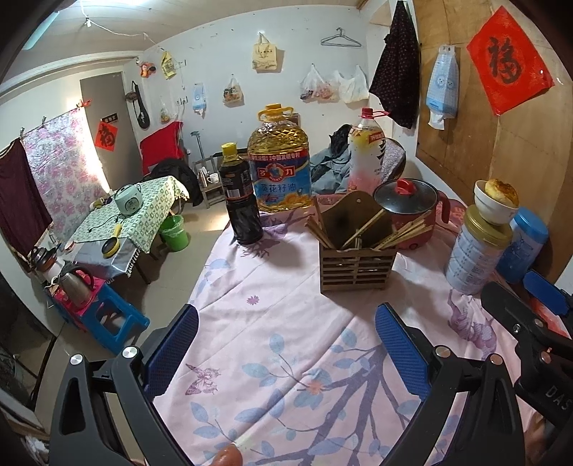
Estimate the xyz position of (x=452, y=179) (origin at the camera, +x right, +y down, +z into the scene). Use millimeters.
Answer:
(757, -296, 769)

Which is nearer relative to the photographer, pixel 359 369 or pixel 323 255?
pixel 359 369

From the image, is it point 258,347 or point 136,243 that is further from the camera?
point 136,243

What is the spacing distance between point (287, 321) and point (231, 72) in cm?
261.2

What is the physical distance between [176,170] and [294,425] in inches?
96.66

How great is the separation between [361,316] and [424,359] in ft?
1.217

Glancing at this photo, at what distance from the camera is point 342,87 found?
1869mm

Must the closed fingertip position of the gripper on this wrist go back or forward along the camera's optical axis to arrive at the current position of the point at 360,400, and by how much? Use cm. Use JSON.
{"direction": "forward", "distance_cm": 15.0}

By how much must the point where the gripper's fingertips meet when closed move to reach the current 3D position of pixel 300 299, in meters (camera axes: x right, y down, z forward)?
(0.028, 0.083, 0.328)

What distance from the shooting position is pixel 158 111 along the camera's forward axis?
2116mm

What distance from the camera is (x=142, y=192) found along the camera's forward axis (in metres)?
1.577

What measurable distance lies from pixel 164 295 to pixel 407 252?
5.170 feet

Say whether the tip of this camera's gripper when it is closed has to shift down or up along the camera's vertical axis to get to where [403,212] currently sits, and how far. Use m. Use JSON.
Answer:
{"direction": "up", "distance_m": 0.109}

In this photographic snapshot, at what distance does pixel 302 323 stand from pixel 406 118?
129.3 centimetres

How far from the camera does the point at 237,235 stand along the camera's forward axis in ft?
2.029

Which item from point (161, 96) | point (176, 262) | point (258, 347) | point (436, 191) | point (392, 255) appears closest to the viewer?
point (258, 347)

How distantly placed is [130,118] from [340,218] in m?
3.207

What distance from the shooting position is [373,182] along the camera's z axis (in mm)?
599

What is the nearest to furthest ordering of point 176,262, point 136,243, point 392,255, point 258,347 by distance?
point 258,347 < point 392,255 < point 136,243 < point 176,262

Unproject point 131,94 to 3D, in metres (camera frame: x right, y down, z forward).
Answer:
(-2.043, -1.956, 1.834)

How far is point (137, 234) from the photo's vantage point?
1297mm

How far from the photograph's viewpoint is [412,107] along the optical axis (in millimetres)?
954

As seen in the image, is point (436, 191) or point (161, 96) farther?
point (161, 96)

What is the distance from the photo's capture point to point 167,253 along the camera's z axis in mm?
1805

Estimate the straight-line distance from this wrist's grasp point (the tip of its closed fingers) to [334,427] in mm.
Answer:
288

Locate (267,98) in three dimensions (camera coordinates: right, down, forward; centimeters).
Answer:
(-22.4, -163.0, 208.6)

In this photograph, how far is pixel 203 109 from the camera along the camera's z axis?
215.4cm
